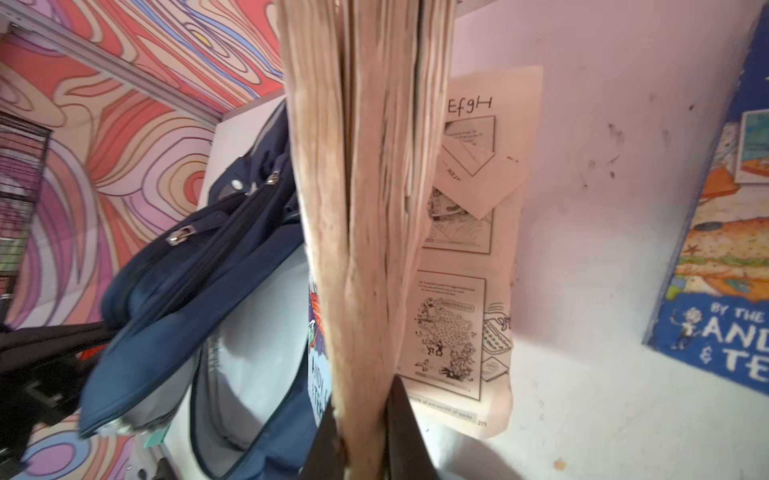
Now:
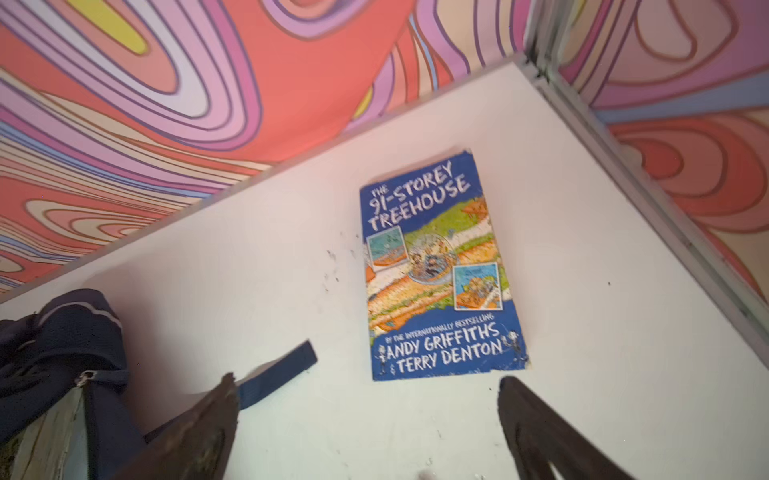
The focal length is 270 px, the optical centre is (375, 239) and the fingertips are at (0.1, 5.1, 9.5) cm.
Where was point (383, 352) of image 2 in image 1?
[694, 321]
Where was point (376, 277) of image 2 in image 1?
[738, 194]
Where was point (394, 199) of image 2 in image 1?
out of view
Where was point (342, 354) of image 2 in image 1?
[587, 287]
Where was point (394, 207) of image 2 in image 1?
out of view
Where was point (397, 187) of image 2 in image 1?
out of view
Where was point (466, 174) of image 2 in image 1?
out of view
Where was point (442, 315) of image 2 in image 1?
out of view
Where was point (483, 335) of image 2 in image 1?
out of view
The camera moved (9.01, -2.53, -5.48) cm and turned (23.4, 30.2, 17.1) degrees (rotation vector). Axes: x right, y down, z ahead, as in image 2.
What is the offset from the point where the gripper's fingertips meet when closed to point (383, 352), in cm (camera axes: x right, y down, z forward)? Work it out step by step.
In image 1: (694, 321)
Lens distortion: small
Without the rotation = (694, 321) rotated by (-23.4, -30.2, -17.1) degrees = (510, 343)
Disparity in x = 510 - 383 = 127 px
Pixels from centre = 510 - 375 = 135 px
Depth = (focal length * move right - pixels from centre * move ahead) / disparity = (270 * 9.01 - 135 * (-5.48)) / 127 = (2432.7 - (-739.8)) / 127 = 3172.5 / 127 = 25.0 cm
Right of the camera: about 0.8 cm
Down from the camera: about 9.8 cm
Offset = (right, down, depth) - fingertips = (0.8, 9.8, 25.0) - (0.1, 5.1, 9.5) = (0.7, 4.7, 15.5) cm
If I closed now, would that point be between the fingertips? no
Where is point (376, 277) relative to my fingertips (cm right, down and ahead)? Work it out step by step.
In image 1: (738, 194)
Lens distortion: small
Without the rotation = (738, 194) rotated by (-23.4, -30.2, -17.1) degrees = (483, 252)
Disparity in x = 483 - 376 = 107 px
Pixels from centre = 483 - 375 = 108 px
Depth = (focal length * move right - pixels from centre * move ahead) / disparity = (270 * 9.01 - 108 * (-5.48)) / 107 = (2432.7 - (-591.84)) / 107 = 3024.54 / 107 = 28.3 cm
Right of the camera: about 0.2 cm
Down from the camera: about 3.7 cm
Offset = (right, down, depth) - fingertips = (0.2, 3.7, 28.3) - (0.1, 5.1, 9.5) = (0.1, -1.4, 18.8) cm
If I closed now, would that point be between the fingertips? no
